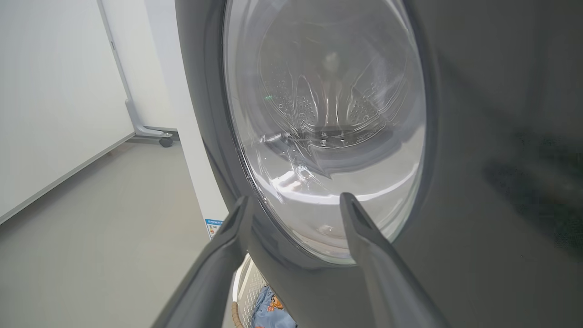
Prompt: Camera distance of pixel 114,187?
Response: Close to 0.883m.

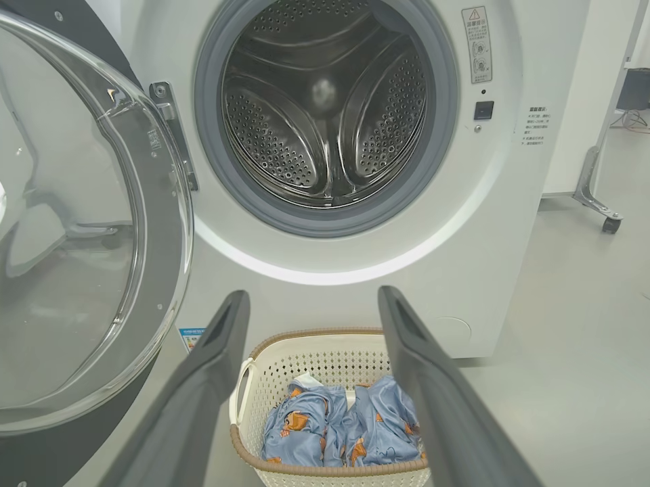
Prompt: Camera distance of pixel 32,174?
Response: Close to 0.244m.

